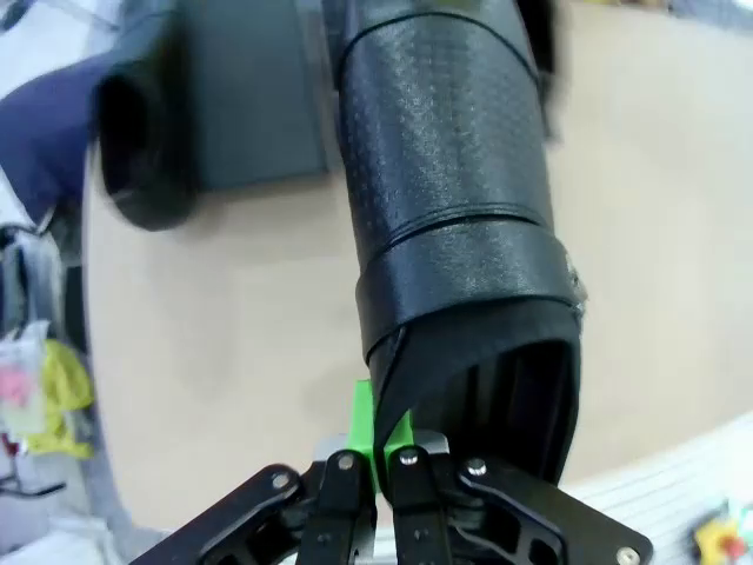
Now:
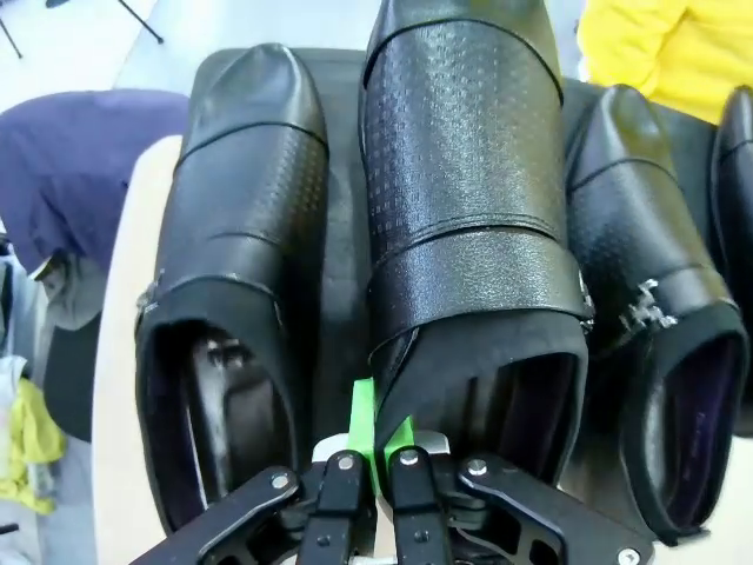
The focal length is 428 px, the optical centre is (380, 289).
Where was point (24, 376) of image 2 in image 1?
[49, 335]
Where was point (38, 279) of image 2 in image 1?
[47, 230]
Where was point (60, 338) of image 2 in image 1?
[72, 276]
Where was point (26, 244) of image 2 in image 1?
[31, 200]
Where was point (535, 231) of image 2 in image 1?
moved
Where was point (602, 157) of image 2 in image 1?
out of view
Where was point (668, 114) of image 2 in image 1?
out of view
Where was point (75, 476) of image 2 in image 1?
hidden
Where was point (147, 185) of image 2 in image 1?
hidden
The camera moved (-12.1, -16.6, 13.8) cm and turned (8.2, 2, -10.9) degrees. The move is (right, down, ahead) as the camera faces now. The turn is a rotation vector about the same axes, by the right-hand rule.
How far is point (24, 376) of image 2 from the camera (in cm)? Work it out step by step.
Same point in image 1: (49, 335)
Lens distortion: too large to triangulate
Depth by eye ≈ 98.5 cm
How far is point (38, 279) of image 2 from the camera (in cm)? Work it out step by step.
Same point in image 1: (47, 230)
Lens distortion: too large to triangulate
Depth by eye ≈ 69.2 cm
